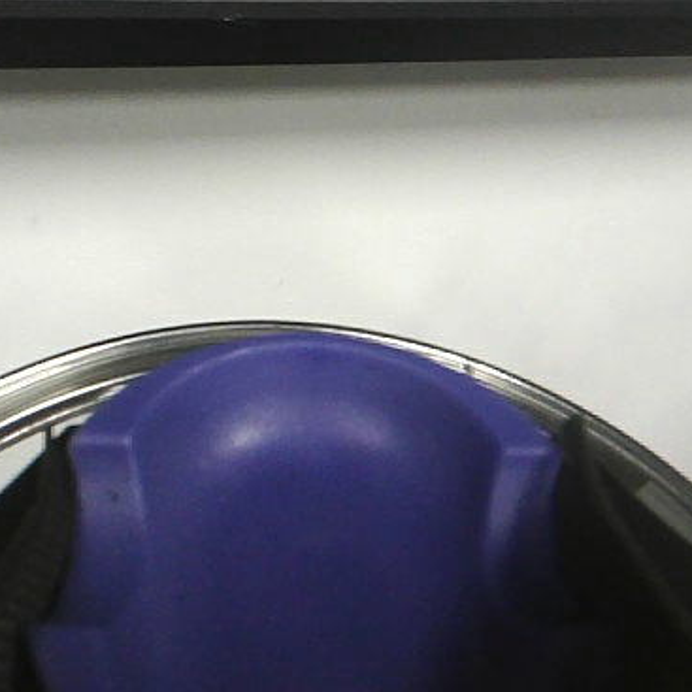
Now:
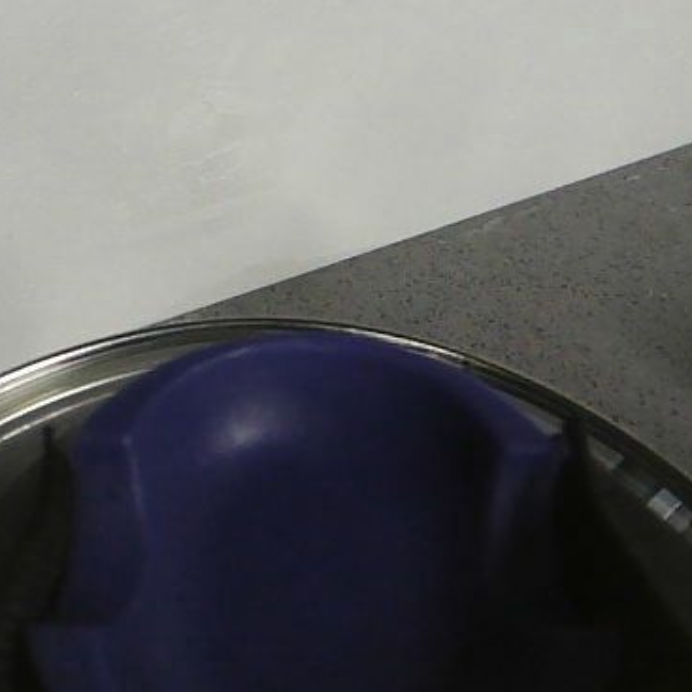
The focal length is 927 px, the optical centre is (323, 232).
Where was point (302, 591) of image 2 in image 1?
moved
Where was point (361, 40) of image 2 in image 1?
[669, 358]
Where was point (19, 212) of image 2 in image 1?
hidden
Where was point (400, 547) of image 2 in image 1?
moved
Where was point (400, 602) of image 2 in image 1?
moved
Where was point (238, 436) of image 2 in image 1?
moved
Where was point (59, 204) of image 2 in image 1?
hidden
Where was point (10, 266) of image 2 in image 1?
hidden
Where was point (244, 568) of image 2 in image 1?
moved
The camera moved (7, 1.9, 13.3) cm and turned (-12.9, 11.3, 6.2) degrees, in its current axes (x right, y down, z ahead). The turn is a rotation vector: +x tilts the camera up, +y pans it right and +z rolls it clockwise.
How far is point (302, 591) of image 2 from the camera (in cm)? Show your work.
Same point in image 1: it moved, so can't triangulate
Estimated depth ~ 11.2 cm
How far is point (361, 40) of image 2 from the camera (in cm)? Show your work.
Same point in image 1: (669, 358)
Lens distortion: small
Corrected for the turn = (669, 358) rotated by (12.9, -11.3, -6.2) degrees = (472, 120)
Disparity in x = 472 - 361 = 111 px
Pixels from centre = 472 - 323 = 149 px
Depth = (focal length * move right - pixels from centre * move ahead) / disparity = (927 * 7 - 149 * 13.3) / 111 = (6489 - 1981.7) / 111 = 4507.3 / 111 = 40.6 cm
